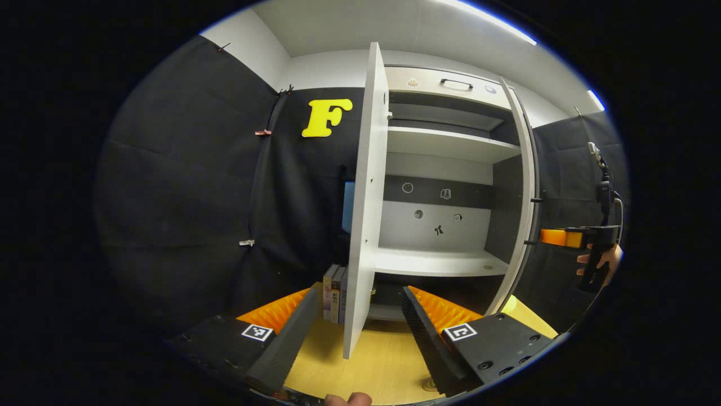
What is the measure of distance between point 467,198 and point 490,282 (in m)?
0.429

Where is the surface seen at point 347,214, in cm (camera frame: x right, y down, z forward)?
(-6.6, 5.6, 103.5)

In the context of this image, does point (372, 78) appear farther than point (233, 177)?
No

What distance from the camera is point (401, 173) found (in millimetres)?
758

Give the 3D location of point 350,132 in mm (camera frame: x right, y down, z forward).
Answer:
(-52, -507, 1017)

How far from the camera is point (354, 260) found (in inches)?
9.85

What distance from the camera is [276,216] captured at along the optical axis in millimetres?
1018

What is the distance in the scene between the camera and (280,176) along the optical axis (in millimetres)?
999

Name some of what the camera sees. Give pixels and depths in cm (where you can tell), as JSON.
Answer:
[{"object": "cabinet", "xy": [445, 186], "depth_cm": 72.2}, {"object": "wooden table", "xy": [377, 361]}]

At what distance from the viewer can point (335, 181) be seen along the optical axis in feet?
3.383

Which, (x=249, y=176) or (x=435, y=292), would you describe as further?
(x=249, y=176)

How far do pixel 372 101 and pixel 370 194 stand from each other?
169 millimetres

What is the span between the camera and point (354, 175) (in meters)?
1.023

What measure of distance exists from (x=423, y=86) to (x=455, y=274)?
2.261 feet

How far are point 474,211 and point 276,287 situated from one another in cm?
132.3

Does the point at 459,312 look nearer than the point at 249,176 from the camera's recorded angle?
Yes

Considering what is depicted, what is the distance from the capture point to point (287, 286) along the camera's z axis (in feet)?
3.508

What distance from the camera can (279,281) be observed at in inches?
41.82
